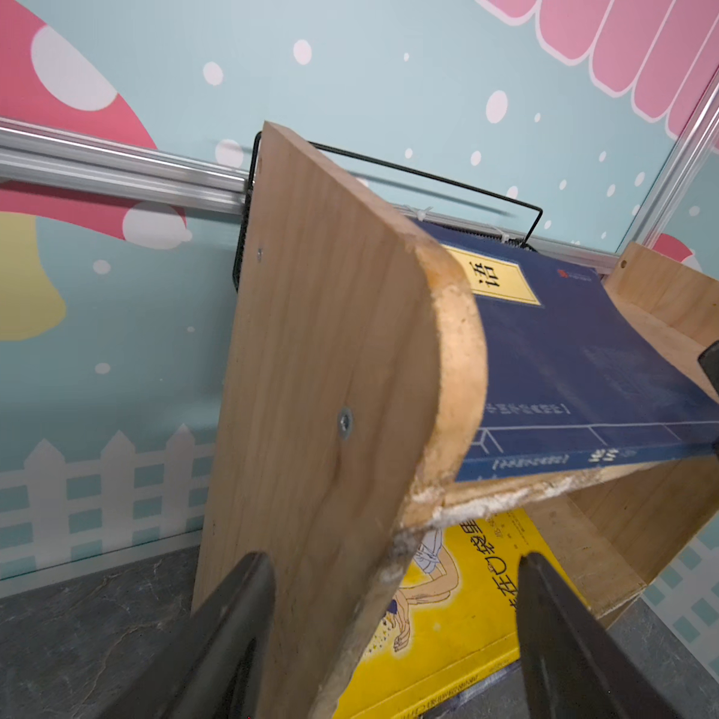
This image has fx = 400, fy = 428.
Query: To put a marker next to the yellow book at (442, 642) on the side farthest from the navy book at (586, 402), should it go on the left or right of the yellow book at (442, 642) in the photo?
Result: left
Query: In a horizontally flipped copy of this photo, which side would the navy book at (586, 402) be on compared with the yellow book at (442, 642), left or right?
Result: left
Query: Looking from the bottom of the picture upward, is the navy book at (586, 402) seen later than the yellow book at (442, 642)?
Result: yes
